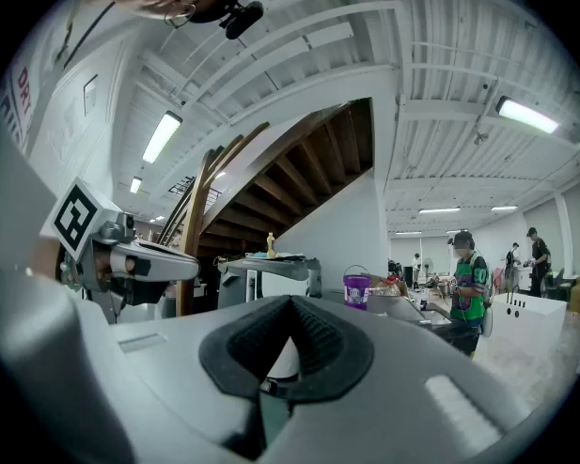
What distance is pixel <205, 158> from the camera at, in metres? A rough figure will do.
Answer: 1.5
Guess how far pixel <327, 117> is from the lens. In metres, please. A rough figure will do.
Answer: 1.0
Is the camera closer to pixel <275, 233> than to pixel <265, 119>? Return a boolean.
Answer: false
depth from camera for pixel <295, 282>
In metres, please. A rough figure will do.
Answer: 0.9
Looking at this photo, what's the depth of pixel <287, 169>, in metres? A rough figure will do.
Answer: 1.3
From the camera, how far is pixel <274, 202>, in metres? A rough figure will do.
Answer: 1.8
